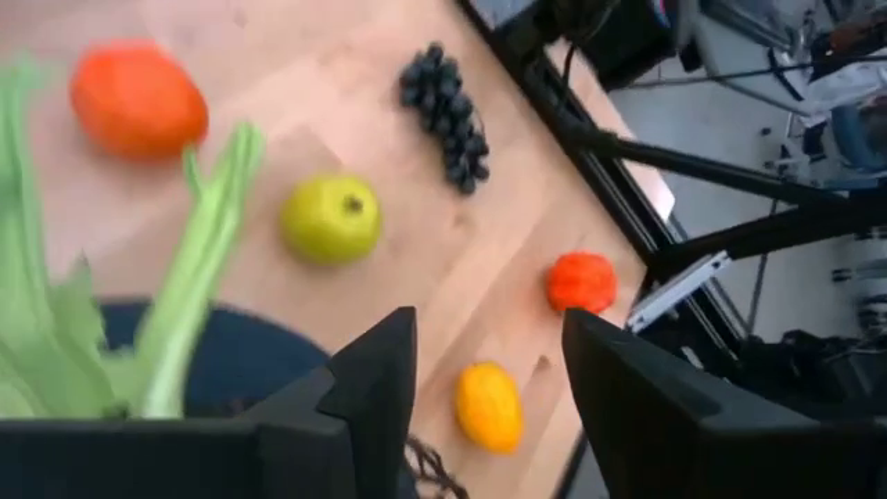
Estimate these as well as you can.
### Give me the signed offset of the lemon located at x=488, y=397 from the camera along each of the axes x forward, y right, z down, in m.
[0.371, 0.034, 0.118]

